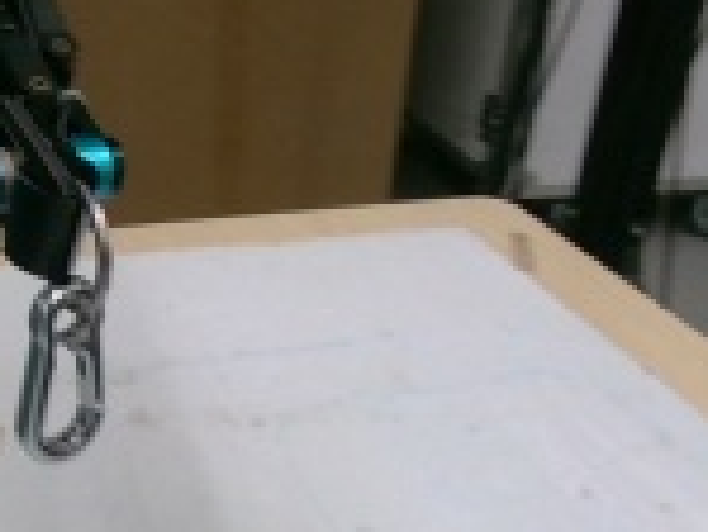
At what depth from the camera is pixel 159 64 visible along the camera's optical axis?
1.96 metres

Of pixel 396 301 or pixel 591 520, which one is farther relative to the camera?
pixel 396 301

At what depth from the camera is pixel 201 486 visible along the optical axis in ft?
1.41

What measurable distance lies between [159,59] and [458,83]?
0.78m

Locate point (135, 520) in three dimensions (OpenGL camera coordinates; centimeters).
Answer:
(-8.7, -10.2, -40.1)

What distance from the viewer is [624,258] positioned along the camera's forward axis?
1.55 m

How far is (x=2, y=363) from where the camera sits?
499mm

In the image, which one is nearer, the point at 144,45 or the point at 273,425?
the point at 273,425

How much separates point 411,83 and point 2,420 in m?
2.23

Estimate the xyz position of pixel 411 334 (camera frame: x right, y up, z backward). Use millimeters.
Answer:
(29, -38, -575)

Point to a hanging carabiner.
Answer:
[64,368]

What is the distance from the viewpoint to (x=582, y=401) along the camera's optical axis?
52.9 cm

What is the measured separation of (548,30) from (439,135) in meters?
1.15

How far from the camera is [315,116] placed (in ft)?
6.92

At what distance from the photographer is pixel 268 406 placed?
49.2 centimetres

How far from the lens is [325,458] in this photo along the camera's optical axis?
45.7cm

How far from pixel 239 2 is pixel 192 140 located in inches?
10.79

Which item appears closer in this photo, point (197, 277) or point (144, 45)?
point (197, 277)
